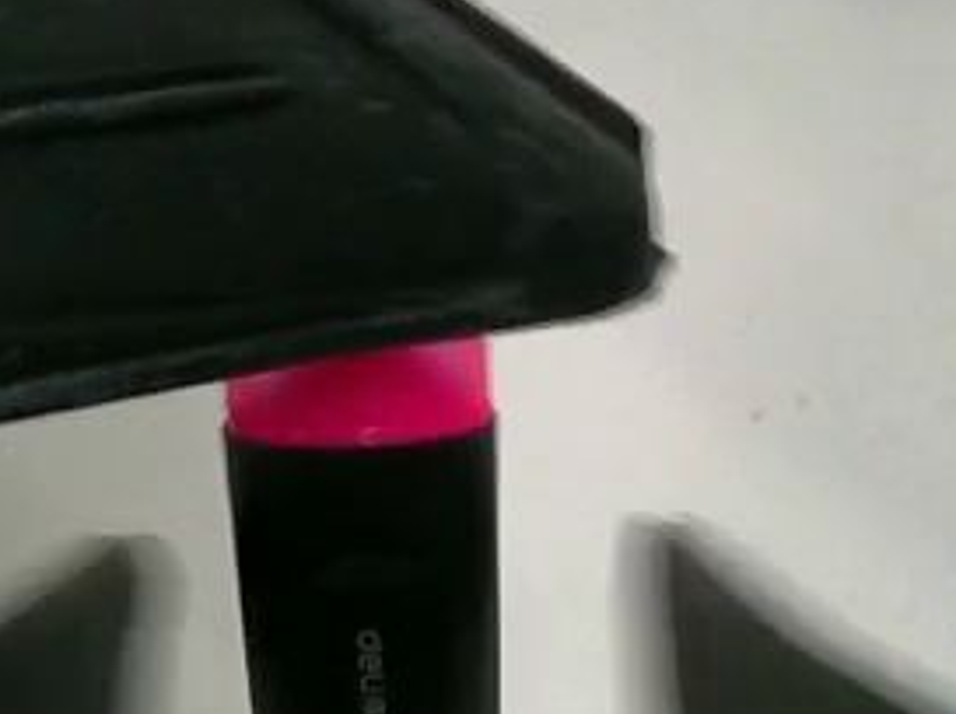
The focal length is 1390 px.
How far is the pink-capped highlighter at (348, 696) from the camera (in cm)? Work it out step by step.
Real span ~ 2.5 cm
Edge pixels: (252, 704), (497, 686)
Span in pixels = sqrt((497 - 252)**2 + (704 - 686)**2) = 246 px
Distance from the camera = focal length * real span / span in pixels = 1390 * 2.5 / 246 = 14.1 cm
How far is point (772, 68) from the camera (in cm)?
37.9
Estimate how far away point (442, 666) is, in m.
0.138
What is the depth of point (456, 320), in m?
0.122
